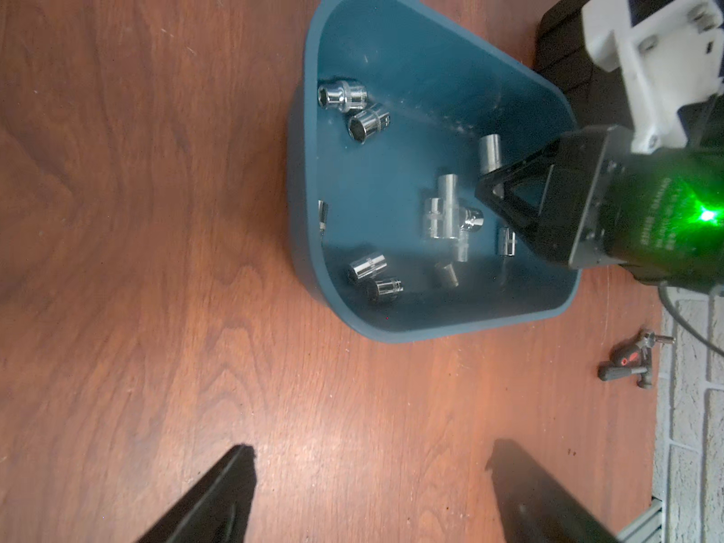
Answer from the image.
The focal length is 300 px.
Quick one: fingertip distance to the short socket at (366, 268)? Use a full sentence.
The short socket at (366, 268) lies roughly 12.3 cm from the fingertips.

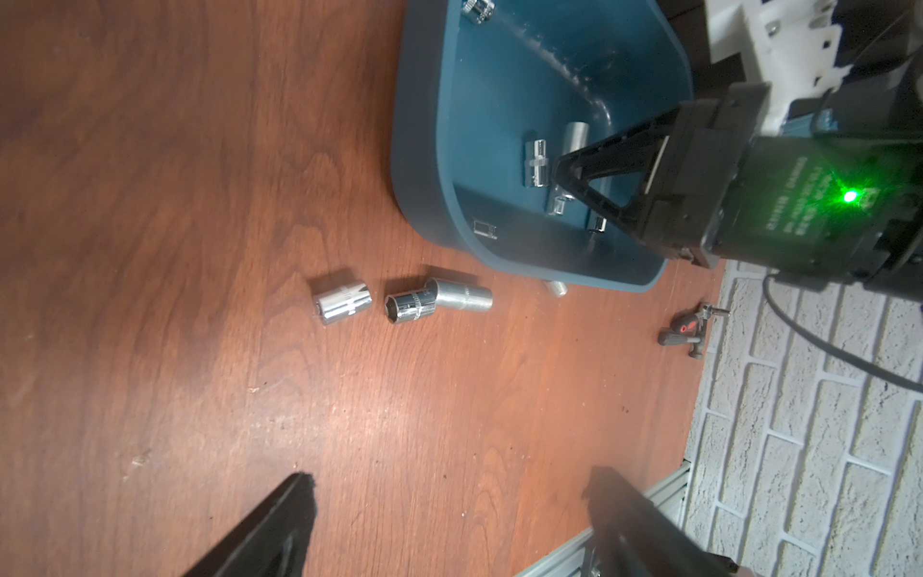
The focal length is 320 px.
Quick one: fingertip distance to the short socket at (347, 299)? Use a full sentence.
The short socket at (347, 299) lies roughly 9.8 cm from the fingertips.

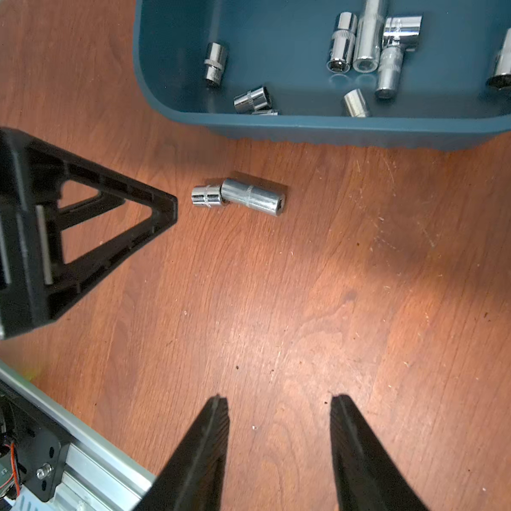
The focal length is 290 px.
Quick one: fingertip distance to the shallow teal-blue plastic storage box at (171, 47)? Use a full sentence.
The shallow teal-blue plastic storage box at (171, 47) lies roughly 23.0 cm from the fingertips.

